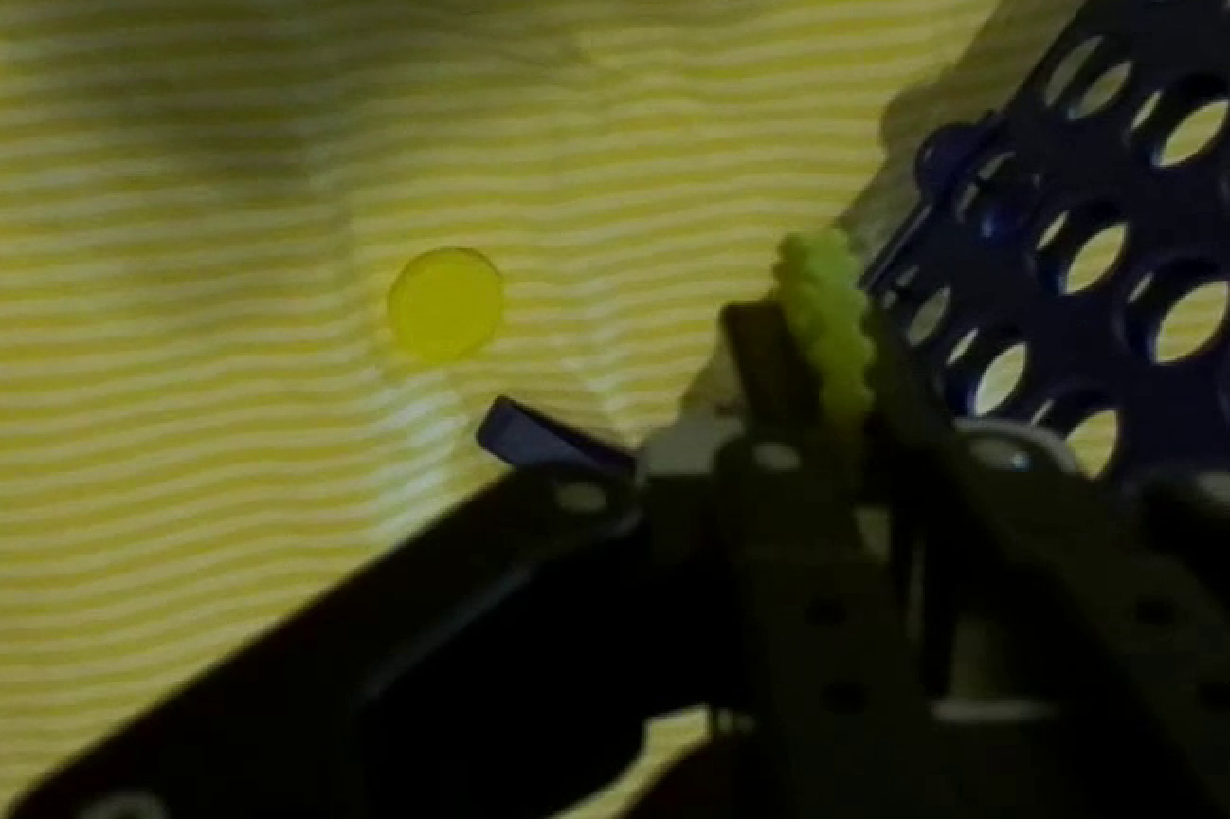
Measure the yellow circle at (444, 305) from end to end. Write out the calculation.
Physical size ≈ 3.1 cm
Edge pixels: (387, 305), (503, 305)
Size in the image = 503 - 387 = 116 px
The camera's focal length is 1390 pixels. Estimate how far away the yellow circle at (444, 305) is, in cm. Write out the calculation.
Depth = focal length · physical size / size in the image = 1390 · 3.1 / 116 = 37.1 cm
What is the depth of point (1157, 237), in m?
0.29
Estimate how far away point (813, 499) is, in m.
0.12
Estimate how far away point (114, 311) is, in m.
0.35
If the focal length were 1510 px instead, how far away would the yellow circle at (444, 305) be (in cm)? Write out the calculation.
Depth = focal length · physical size / size in the image = 1510 · 3.1 / 116 = 40.4 cm
